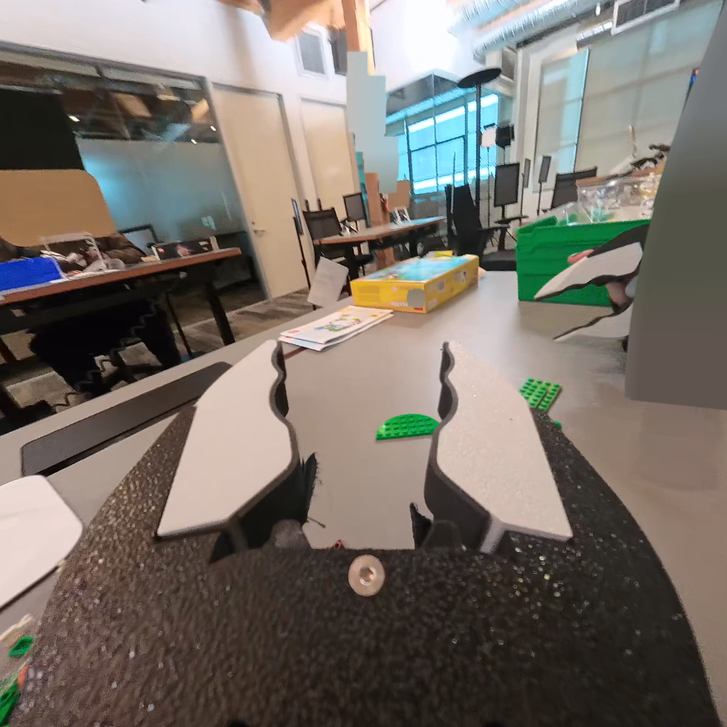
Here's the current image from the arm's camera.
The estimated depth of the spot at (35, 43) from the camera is 237 cm.
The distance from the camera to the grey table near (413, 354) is 45 cm.
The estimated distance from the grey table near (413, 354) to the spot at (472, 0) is 535 cm.
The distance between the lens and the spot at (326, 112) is 439 cm.
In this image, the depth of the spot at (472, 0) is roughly 354 cm.
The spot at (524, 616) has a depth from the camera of 5 cm.
